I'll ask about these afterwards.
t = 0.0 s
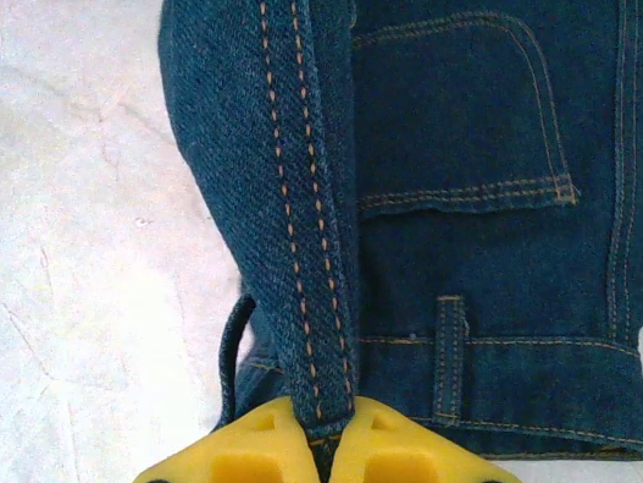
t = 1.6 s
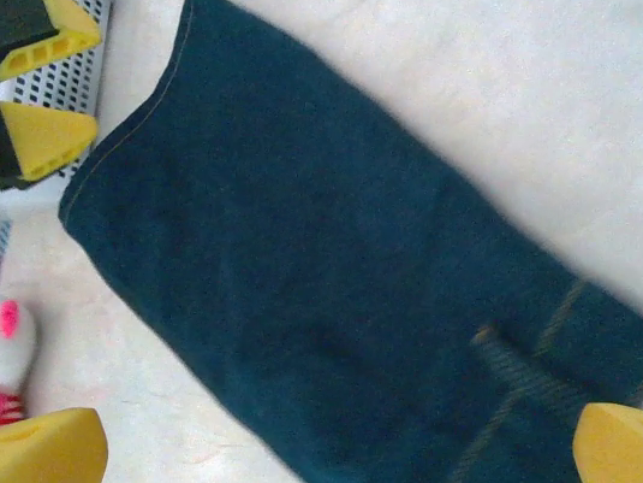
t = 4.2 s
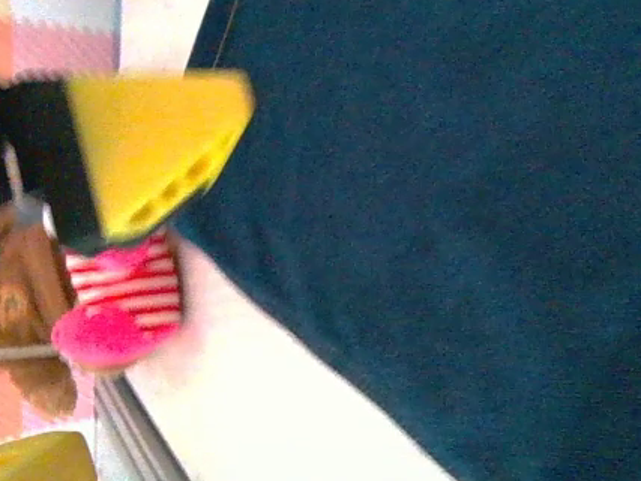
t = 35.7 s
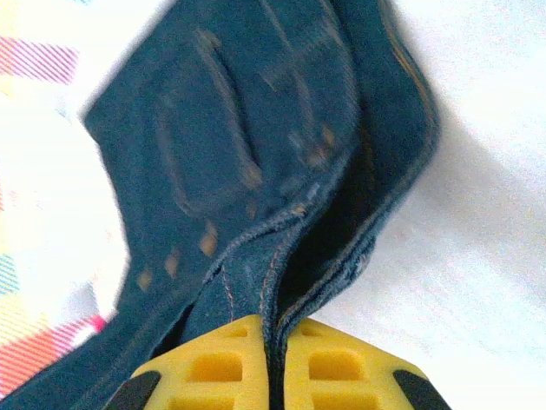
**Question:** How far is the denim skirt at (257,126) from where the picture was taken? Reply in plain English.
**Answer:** The depth is 25.4 centimeters.

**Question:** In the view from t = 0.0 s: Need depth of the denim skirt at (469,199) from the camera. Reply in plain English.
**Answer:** It's 24.4 centimeters away.

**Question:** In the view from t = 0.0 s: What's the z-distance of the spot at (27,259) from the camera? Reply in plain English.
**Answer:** Approximately 30.6 centimeters.

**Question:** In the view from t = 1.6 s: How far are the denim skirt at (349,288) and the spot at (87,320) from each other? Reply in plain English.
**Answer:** They're about 32.2 centimeters apart.

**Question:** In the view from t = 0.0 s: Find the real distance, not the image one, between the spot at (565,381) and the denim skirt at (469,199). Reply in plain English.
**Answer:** Estimated: 9.5 centimeters.

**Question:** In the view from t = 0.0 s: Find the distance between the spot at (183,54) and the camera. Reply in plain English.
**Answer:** It's 8.2 centimeters away.

